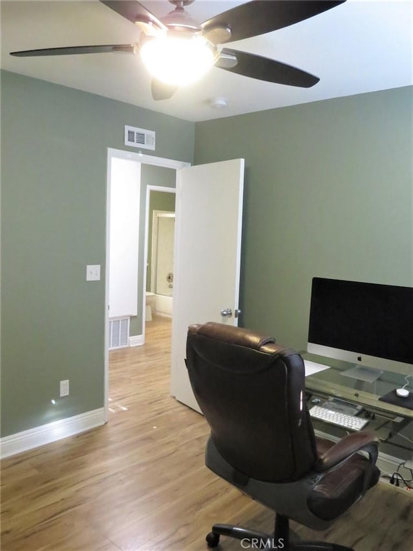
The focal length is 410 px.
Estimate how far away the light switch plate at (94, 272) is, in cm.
313.1
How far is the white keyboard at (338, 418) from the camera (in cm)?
208.6
